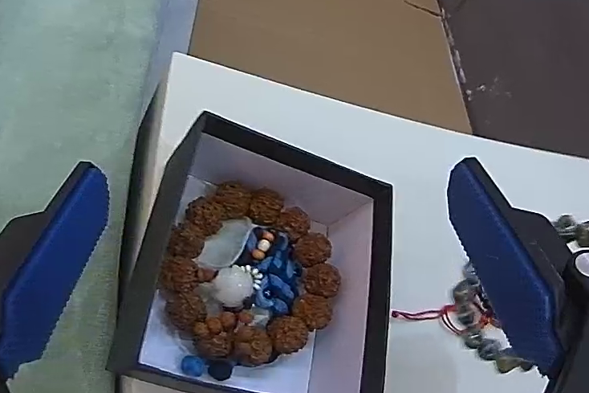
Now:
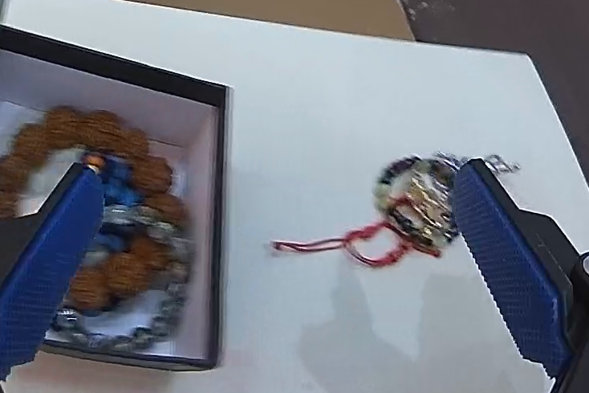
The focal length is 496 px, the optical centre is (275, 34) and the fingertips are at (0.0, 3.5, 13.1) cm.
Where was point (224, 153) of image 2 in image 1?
[385, 240]
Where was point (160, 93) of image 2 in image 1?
[326, 181]
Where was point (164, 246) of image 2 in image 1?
[323, 311]
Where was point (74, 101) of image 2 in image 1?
[244, 178]
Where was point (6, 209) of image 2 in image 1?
[185, 273]
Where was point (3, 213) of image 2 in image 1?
[181, 275]
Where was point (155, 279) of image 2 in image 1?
[313, 338]
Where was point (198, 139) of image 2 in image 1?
[350, 221]
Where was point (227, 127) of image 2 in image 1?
[388, 218]
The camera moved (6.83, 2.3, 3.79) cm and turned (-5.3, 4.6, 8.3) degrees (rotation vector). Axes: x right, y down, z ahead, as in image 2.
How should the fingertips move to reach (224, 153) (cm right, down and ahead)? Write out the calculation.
Same point in image 1: (385, 240)
Lens distortion: too large to triangulate
Depth: about 19.5 cm
Right of the camera: about -2.1 cm
Down from the camera: about 4.8 cm
Offset = (right, down, depth) - fingertips = (-2.1, 4.8, 19.5) - (0.0, 3.5, 13.1) = (-2.1, 1.3, 6.4) cm
Would closing now pinch that exact spot? no
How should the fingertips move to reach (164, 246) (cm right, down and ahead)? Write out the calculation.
Same point in image 1: (323, 311)
Lens distortion: too large to triangulate
Depth: about 18.5 cm
Right of the camera: about -4.5 cm
Down from the camera: about 8.6 cm
Offset = (right, down, depth) - fingertips = (-4.5, 8.6, 18.5) - (0.0, 3.5, 13.1) = (-4.5, 5.1, 5.4) cm
Would closing now pinch that exact spot? no
